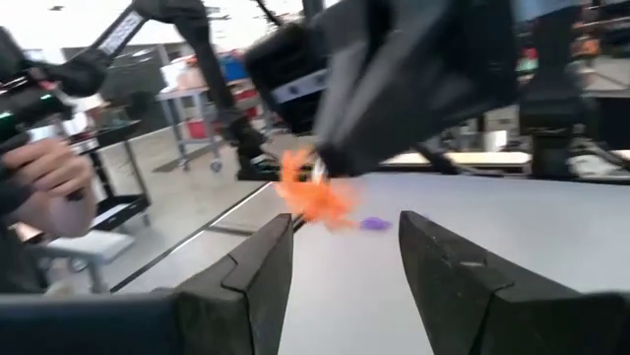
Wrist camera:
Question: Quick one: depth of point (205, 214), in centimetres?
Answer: 267.6 cm

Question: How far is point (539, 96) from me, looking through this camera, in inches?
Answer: 17.4 in

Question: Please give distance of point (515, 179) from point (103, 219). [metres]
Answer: 2.761 m

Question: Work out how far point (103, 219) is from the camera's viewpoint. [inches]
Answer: 96.5 in

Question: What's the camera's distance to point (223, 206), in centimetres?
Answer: 276.6 cm

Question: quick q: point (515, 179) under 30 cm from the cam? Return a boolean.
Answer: false

